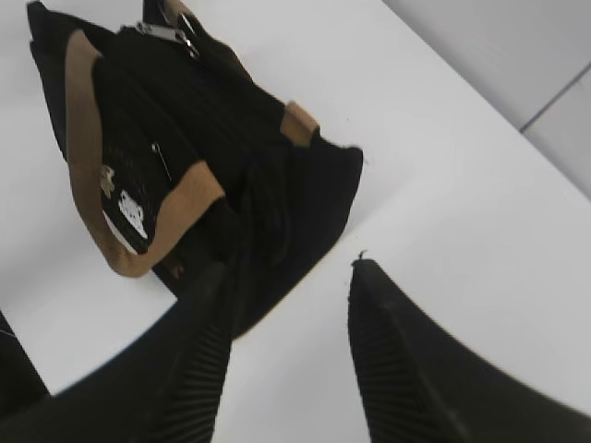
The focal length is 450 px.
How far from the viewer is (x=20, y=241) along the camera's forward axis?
1.398 feet

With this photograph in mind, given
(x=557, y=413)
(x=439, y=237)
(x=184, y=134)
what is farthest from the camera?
(x=439, y=237)

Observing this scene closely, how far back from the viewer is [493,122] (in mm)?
549

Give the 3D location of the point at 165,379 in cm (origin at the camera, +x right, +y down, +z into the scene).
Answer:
(-2.0, 2.6, 6.9)

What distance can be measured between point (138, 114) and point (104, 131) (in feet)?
0.15

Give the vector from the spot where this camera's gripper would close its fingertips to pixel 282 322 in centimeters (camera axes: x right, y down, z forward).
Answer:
(-1.3, 8.6, 30.7)

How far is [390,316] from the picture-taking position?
90 mm

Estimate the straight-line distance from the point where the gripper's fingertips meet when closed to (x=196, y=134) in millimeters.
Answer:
225

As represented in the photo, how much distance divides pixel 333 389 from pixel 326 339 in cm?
4.3

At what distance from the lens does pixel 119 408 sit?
0.200 ft

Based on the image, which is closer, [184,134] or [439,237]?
[184,134]

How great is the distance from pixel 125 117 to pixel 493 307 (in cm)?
38.6

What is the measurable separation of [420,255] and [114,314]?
0.30m

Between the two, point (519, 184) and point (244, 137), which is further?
point (519, 184)

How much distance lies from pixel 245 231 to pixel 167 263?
9.9cm

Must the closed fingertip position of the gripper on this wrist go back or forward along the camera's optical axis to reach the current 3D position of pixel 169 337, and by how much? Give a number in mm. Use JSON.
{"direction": "back", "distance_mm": 40}

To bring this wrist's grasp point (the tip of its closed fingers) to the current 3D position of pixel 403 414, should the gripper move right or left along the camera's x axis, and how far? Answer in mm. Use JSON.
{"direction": "right", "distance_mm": 19}

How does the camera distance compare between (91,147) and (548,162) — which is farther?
(548,162)

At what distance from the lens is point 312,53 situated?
0.55m

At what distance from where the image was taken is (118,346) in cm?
40.3

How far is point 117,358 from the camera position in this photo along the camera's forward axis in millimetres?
75

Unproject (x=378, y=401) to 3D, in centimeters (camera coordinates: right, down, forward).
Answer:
(1.7, 4.0, 9.4)

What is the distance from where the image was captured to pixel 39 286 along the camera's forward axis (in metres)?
0.41

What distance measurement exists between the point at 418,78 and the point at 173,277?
37.4cm

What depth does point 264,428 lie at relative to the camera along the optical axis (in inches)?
15.48

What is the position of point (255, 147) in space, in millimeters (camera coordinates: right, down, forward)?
(-30, -41, 322)

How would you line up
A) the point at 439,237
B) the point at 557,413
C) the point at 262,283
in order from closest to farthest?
the point at 557,413 < the point at 262,283 < the point at 439,237
